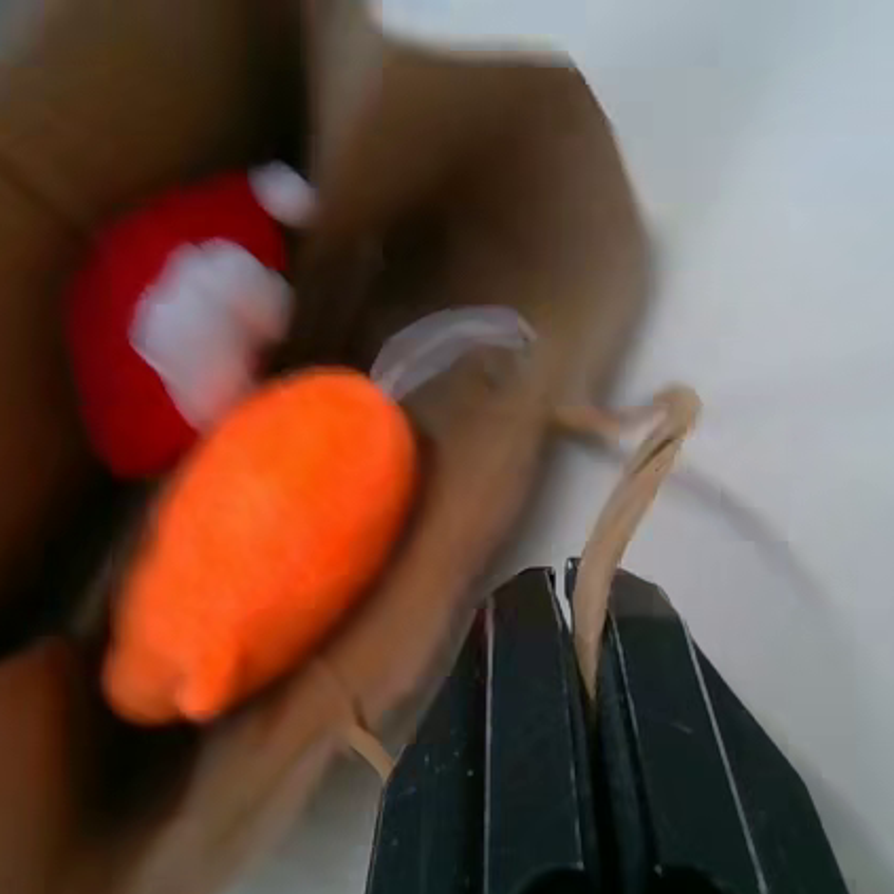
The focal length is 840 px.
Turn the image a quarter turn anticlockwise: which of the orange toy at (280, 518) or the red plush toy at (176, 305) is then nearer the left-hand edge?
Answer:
The red plush toy.
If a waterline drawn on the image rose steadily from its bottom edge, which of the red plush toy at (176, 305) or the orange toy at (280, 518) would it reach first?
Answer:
The orange toy.
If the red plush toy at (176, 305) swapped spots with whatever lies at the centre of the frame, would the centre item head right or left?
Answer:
Left.
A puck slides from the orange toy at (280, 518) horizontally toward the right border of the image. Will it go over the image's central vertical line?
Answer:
Yes.
